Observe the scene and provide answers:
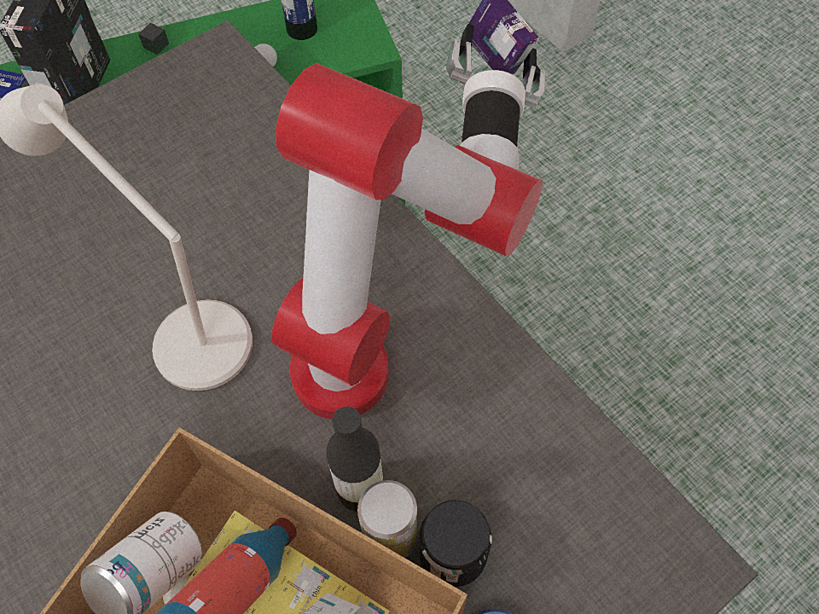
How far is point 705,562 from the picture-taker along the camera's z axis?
1.04 metres

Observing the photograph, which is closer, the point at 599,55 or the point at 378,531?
the point at 378,531

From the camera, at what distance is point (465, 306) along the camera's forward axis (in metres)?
1.21

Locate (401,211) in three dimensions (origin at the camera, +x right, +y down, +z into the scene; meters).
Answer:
(-0.012, -0.143, 1.294)

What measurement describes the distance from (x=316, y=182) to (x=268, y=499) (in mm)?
415

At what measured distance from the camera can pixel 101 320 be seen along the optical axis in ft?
3.97

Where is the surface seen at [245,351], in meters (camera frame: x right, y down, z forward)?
(-0.222, 0.061, 1.163)

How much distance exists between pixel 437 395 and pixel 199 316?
32.6cm

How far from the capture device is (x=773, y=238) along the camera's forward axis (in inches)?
88.10

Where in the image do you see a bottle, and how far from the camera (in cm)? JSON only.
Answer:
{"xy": [235, 574], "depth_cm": 88.5}

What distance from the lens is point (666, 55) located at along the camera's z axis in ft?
8.40

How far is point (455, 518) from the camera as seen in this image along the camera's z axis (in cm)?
97.1

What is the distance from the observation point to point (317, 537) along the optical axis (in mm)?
1053

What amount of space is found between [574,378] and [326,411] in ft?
3.51

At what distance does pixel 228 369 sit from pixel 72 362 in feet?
0.73

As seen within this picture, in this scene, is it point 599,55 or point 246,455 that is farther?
point 599,55

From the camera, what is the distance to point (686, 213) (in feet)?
7.48

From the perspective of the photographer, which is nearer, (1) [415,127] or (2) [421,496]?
(1) [415,127]
